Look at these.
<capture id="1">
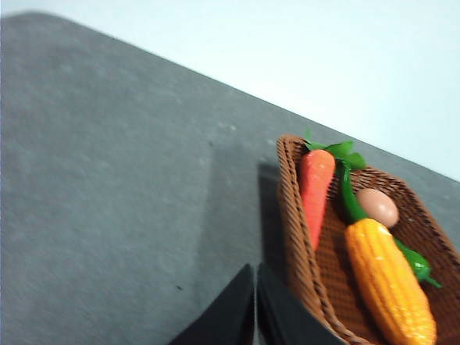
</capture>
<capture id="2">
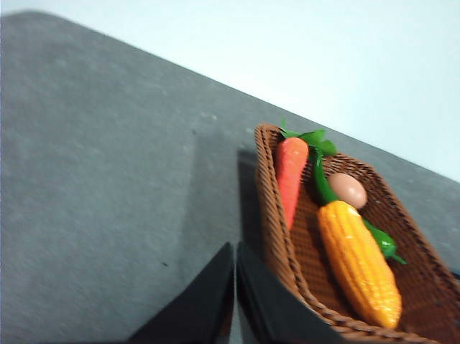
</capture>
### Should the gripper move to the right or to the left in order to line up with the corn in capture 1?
right

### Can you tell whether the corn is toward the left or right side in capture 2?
right

